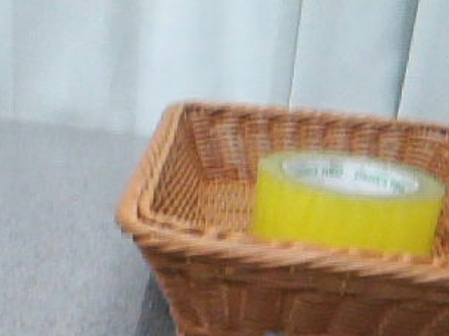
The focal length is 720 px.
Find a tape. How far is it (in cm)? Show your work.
Pixel: (344, 201)
Endpoints: (255, 190), (438, 212)
Span in the image = √((438 − 255)² + (212 − 190)²) = 184 px
Real span ≈ 10.5 cm
Depth = focal length × real span / span in the image = 720 × 10.5 / 184 = 41.1 cm
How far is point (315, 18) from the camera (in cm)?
72.7
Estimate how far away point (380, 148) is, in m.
0.603
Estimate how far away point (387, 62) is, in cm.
75.0
